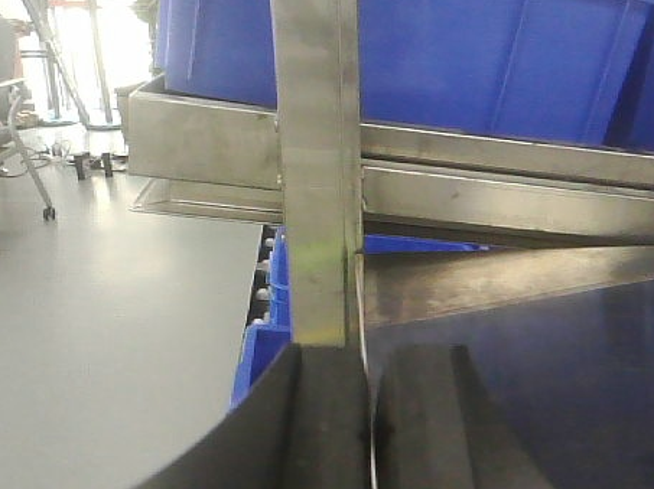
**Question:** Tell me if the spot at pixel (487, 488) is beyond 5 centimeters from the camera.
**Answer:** yes

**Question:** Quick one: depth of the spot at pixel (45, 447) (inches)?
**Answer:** Roughly 55.8 inches.

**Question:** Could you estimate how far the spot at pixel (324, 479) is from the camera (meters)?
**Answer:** Approximately 0.083 meters.

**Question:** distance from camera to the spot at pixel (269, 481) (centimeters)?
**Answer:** Looks like 8.0 centimeters.

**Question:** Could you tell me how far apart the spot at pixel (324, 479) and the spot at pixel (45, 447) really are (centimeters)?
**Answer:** Close to 148.5 centimeters.

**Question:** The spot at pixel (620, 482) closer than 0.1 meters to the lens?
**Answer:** no

